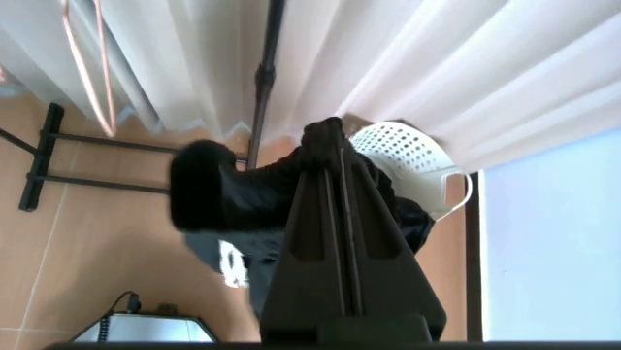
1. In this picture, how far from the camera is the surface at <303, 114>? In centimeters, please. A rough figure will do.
117 cm
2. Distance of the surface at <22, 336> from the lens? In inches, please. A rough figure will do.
40 in
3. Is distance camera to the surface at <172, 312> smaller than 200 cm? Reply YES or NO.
YES
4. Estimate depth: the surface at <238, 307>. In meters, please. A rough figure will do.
1.19 m
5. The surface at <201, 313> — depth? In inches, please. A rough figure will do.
45 in
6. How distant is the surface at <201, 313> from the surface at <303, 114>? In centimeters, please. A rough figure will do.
82 cm
